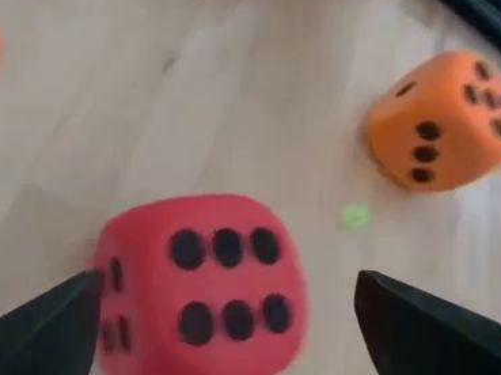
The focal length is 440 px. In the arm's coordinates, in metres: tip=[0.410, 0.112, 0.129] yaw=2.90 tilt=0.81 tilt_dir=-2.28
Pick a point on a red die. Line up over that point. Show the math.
Red die: pixel (204, 284)
Going straight down, the gripper lands at: (149, 316)
Offset right in the image ≈ 0.021 m
Offset up in the image ≈ 0.012 m
Image right, in the arm's axes = (cos(yaw), sin(yaw)) = (cos(2.90), sin(2.90)) = (-0.971, 0.239)
Image up, in the arm's axes = (-sin(yaw), cos(yaw)) = (-0.239, -0.971)
Move = offset right × image right + offset up × image up = 0.021 × (-0.971, 0.239) + 0.012 × (-0.239, -0.971) = (-0.023, -0.007) m
Target = tip + move = (0.410, 0.112) + (-0.023, -0.007) = (0.387, 0.105) m
Length of the move = √((-0.023)² + (-0.007)²) = 0.024 m
Lined up already (within 0.02 m)? 0.024 ≥ 0.02, so no
